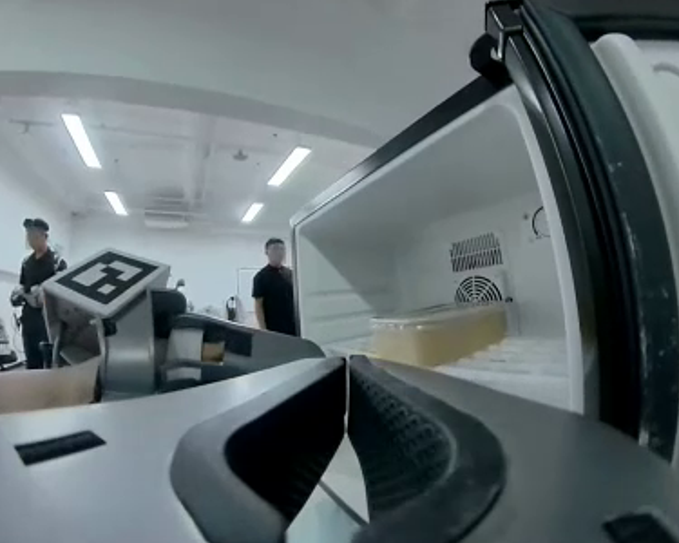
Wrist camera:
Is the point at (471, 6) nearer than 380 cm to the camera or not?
Yes.
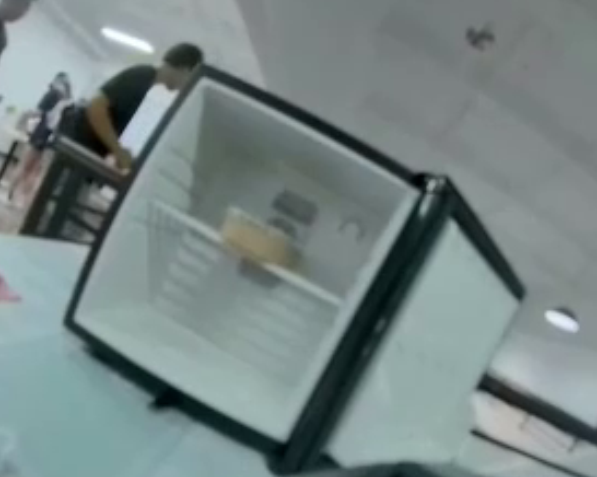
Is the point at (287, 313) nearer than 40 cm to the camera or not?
No.
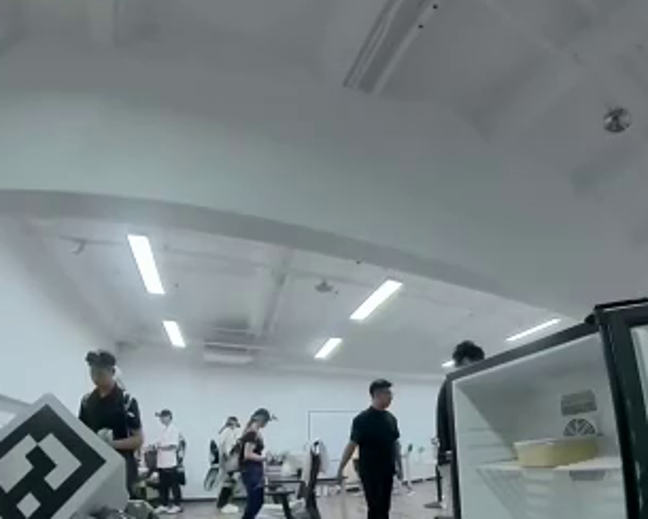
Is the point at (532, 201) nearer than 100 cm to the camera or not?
No.
